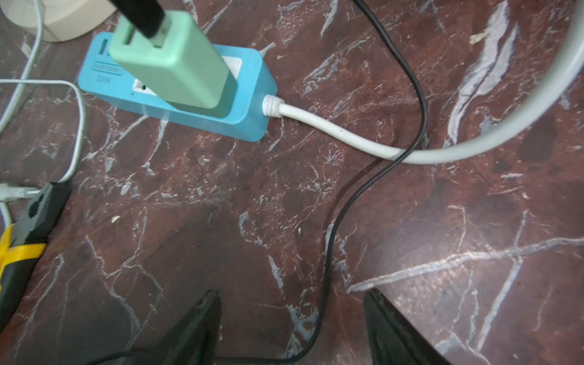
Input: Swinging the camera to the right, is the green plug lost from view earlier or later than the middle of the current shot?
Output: earlier
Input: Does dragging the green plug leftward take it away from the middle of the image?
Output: yes
